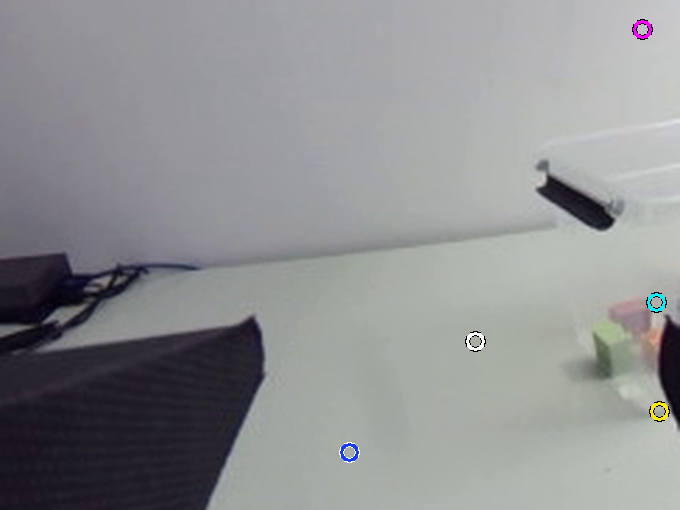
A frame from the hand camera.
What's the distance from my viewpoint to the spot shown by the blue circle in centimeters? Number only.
46.1

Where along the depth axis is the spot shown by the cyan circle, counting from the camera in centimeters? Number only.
37.0

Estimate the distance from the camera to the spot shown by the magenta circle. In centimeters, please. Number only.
68.8

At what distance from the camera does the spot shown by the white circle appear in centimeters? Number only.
57.2

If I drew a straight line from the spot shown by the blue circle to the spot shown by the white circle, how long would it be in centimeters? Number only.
17.7

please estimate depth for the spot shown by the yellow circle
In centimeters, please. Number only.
41.6

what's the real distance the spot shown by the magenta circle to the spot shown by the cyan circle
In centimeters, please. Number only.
48.0

